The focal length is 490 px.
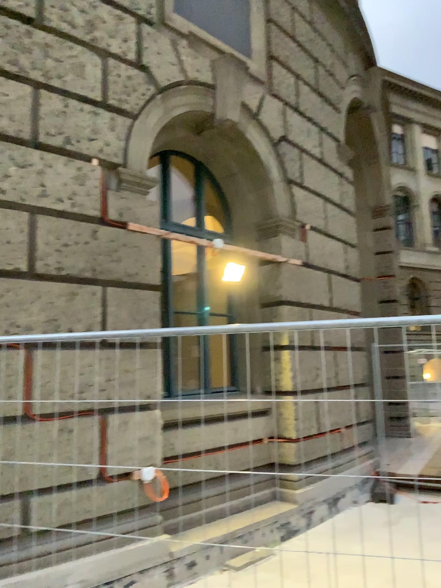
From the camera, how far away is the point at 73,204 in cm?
387

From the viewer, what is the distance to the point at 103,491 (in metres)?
3.55

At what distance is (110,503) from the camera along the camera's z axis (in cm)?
359

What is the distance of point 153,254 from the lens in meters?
4.34

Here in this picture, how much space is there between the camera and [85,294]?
383cm

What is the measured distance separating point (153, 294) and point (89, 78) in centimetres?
191

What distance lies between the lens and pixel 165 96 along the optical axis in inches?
185

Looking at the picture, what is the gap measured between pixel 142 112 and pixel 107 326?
1998 mm

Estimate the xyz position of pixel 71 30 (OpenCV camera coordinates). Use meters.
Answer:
(-1.24, -2.15, 4.07)

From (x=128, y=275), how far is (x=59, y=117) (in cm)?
138

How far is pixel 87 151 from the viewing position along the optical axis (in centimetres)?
405

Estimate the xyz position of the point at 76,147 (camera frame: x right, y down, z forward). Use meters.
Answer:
(-1.17, -1.15, 3.98)

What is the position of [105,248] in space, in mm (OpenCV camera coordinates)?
(-931, -324, 3996)

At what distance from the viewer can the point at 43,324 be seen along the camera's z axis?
3.57 meters

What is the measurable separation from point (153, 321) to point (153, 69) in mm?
2394

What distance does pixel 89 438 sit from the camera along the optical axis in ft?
11.8
